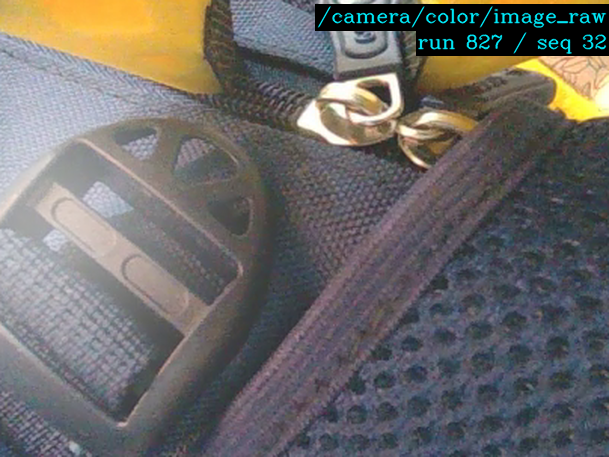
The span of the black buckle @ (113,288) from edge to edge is 4.2 cm.
